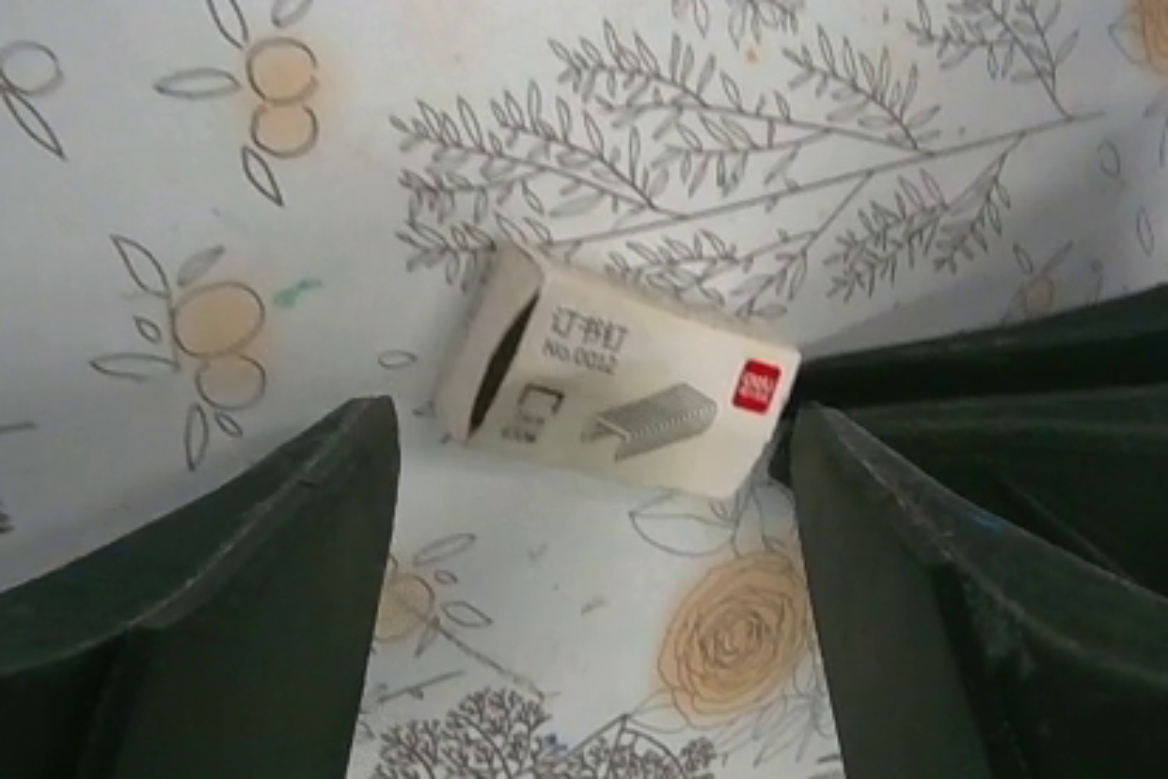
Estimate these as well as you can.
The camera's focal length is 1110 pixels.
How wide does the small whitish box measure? 3.0 centimeters wide.
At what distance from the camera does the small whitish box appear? That's 16.8 centimeters.
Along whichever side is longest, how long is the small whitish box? Around 5.5 centimeters long.
